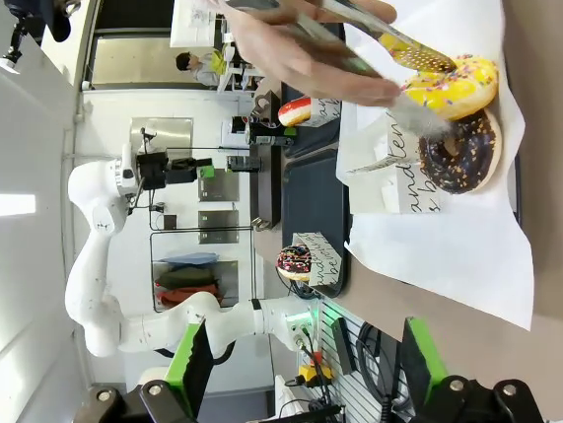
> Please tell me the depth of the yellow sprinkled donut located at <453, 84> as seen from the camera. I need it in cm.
~24.3 cm
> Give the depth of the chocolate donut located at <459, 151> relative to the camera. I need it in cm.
~28.0 cm
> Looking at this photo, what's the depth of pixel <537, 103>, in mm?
~227 mm
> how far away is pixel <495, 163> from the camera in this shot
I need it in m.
~0.252 m
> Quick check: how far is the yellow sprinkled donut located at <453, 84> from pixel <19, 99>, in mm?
~2785 mm
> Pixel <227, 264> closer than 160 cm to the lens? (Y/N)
N
